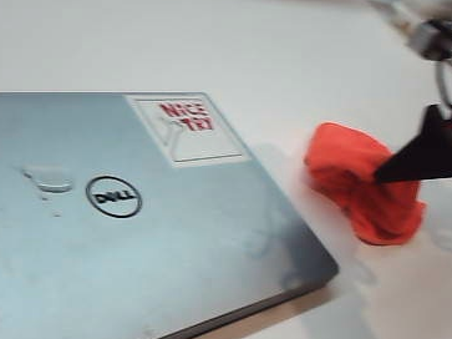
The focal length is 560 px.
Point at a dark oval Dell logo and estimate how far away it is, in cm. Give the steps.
Location: (112, 196)
Endpoints: (87, 196), (140, 196)
Span in the image = 140 - 87 = 53 px
Actual span ≈ 3.9 cm
Depth = focal length · actual span / span in the image = 560 · 3.9 / 53 = 41.2 cm
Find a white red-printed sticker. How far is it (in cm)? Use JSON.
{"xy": [189, 131], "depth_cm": 50.5}
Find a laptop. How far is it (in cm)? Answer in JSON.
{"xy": [40, 239], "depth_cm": 35.3}
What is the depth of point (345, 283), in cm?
49.3
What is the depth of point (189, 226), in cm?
42.3
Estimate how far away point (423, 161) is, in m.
0.476
